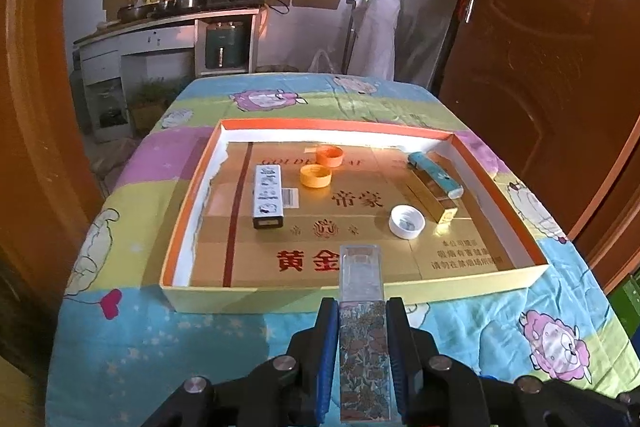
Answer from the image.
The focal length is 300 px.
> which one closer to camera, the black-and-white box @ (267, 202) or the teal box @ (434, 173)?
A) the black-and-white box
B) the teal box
A) the black-and-white box
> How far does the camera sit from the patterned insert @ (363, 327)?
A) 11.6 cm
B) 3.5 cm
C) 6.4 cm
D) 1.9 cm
A) 11.6 cm
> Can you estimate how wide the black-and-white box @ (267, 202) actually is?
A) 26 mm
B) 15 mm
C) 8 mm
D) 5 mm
A) 26 mm
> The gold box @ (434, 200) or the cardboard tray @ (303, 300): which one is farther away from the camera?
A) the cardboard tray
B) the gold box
B) the gold box
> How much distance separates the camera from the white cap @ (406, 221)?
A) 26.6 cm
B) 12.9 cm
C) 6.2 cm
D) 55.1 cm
A) 26.6 cm
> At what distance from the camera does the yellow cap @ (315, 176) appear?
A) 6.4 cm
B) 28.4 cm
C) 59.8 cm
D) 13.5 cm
B) 28.4 cm
